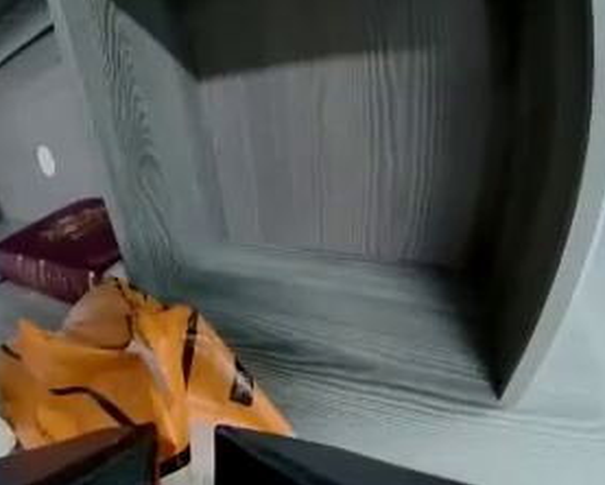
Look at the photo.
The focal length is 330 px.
Q: Distance from camera: which is greater, the surface at <368, 271> or the surface at <110, 66>? Answer in a sentence.
A: The surface at <368, 271> is further.
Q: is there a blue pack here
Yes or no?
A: No
Q: Give me the depth of the surface at <357, 234>. Tell me briefly.
A: Approximately 11.9 inches.
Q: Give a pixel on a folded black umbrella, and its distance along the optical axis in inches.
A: I can't answer that: there isn't a folded black umbrella in the photo.
